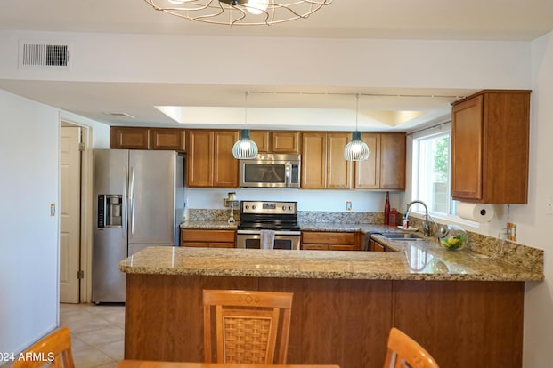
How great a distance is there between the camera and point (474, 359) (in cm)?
230

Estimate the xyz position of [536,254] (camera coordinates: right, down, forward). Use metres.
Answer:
(1.57, 0.43, 2.28)

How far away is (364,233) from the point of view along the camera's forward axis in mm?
4202

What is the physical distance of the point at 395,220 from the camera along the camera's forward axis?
4767 mm

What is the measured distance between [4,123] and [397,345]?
3.03 m

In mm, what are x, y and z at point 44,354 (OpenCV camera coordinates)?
(-690, 508, 1118)

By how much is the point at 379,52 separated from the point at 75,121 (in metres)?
3.04

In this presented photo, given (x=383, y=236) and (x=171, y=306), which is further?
(x=383, y=236)

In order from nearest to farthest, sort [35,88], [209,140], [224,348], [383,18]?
[224,348] → [383,18] → [35,88] → [209,140]

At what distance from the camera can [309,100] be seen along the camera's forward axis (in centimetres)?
291

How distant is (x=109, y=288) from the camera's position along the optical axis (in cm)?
416

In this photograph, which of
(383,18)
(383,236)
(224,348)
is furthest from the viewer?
(383,236)

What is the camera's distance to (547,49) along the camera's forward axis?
2302 millimetres

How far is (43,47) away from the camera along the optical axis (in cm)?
242

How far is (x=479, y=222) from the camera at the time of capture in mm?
2685

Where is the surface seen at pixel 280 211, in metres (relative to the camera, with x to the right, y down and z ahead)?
(0.06, 0.35, 4.86)

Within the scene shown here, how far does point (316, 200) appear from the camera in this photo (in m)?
5.00

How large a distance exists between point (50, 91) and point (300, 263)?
7.17 ft

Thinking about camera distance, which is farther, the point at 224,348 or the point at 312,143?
the point at 312,143

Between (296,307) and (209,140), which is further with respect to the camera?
(209,140)

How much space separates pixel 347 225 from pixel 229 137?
1849mm

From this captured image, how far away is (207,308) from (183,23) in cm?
164

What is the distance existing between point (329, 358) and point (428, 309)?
2.22 feet
